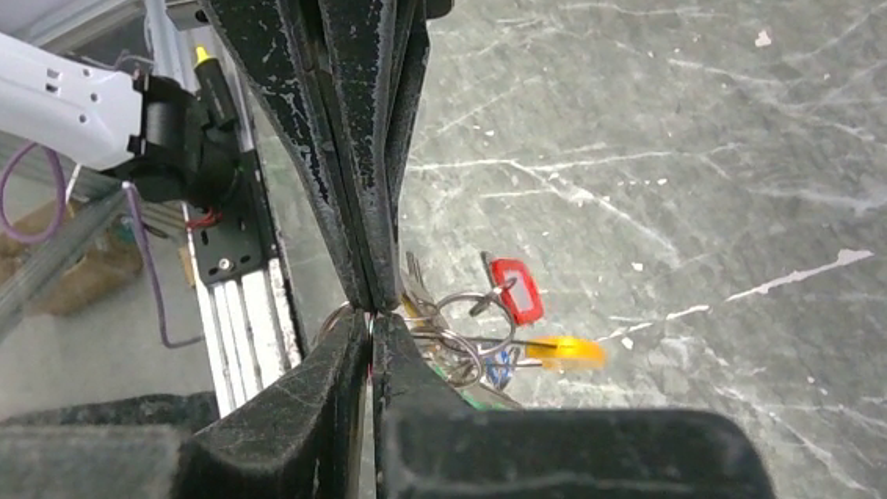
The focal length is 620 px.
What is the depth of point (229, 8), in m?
0.113
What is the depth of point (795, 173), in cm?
45.4
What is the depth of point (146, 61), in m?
0.700
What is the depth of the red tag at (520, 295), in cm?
50.9
